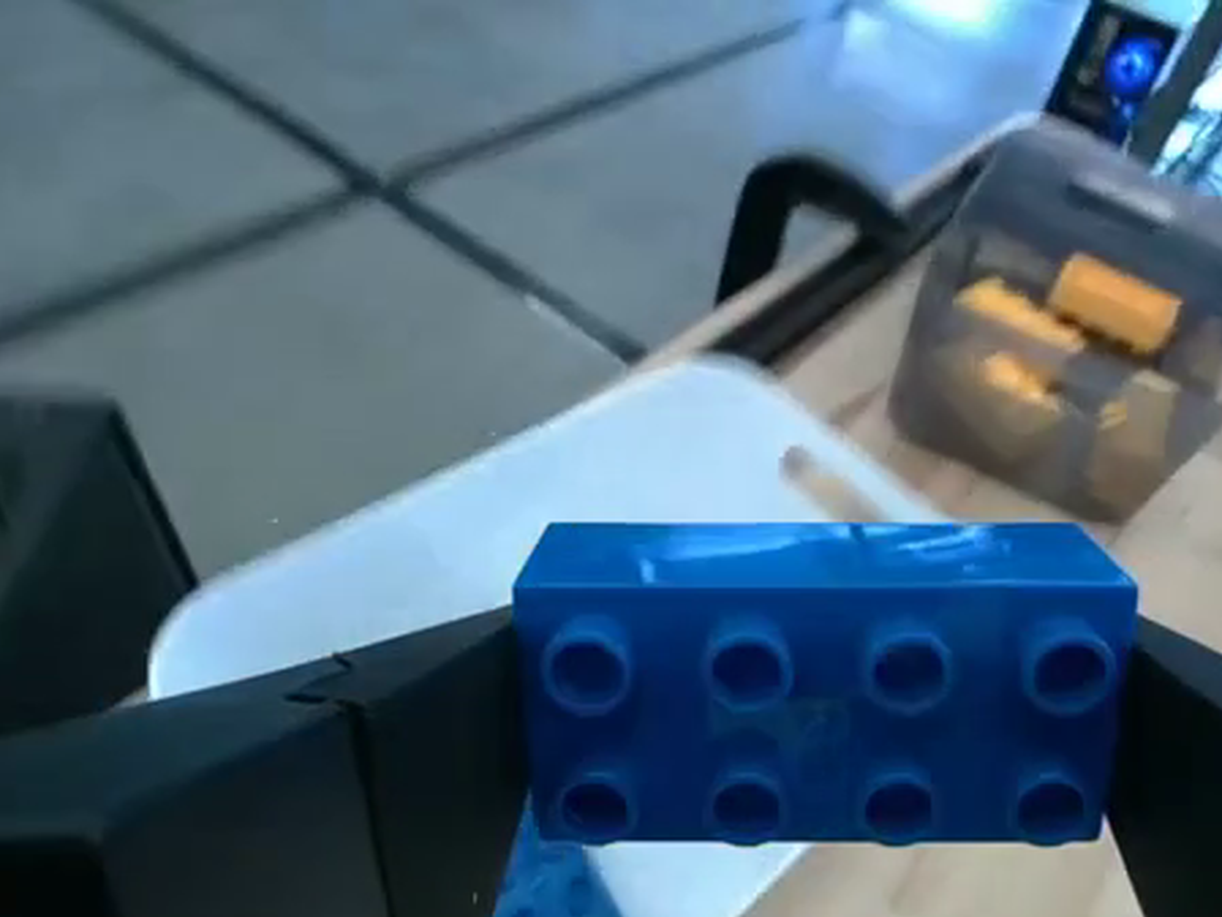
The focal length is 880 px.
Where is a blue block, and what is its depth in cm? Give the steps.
Pixel: (812, 681)
Edges: (523, 684), (1119, 684)
Span in pixels = 1119 - 523 = 596 px
Real span ~ 6.2 cm
Distance = focal length * real span / span in pixels = 880 * 6.2 / 596 = 9.2 cm
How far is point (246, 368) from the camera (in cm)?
156.5
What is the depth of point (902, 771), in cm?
9.6
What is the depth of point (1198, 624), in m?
0.369
